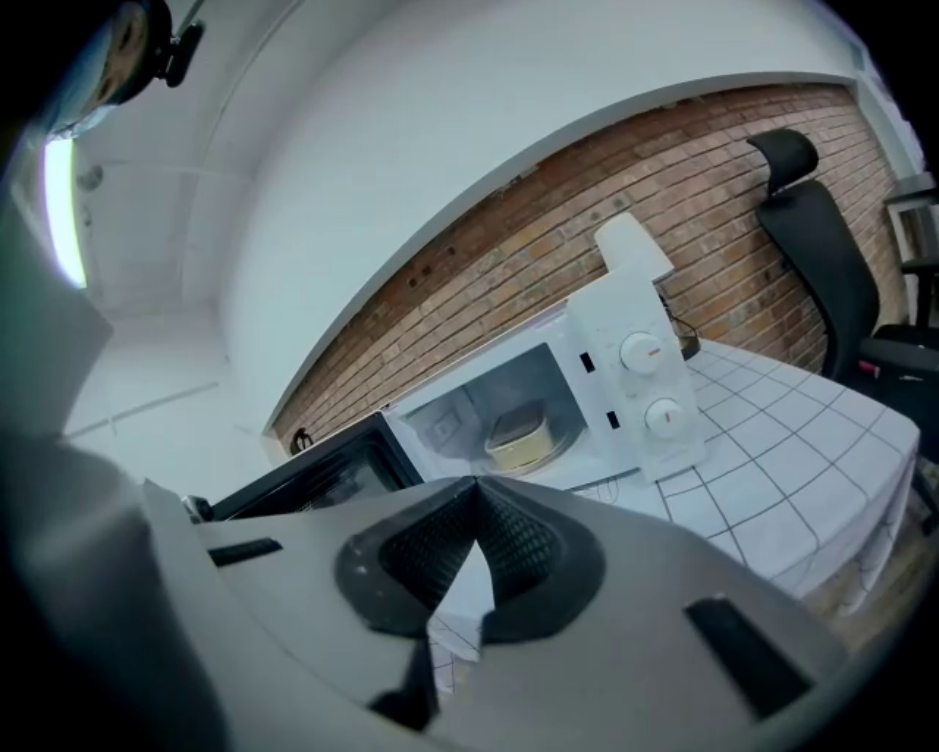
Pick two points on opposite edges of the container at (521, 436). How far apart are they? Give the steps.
True size ~ 11.1 cm
Edge pixels: (486, 452), (549, 427)
Size in the image = sqrt((549 - 486)**2 + (452 - 427)**2) = 68 px
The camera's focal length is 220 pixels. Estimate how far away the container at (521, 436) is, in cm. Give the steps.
Depth = focal length * true size / size in the image = 220 * 11.1 / 68 = 35.9 cm
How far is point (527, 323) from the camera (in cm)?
24.9
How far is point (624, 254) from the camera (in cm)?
42.3
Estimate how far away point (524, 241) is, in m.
0.623
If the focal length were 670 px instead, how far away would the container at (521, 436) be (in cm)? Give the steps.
Depth = focal length * true size / size in the image = 670 * 11.1 / 68 = 109.4 cm
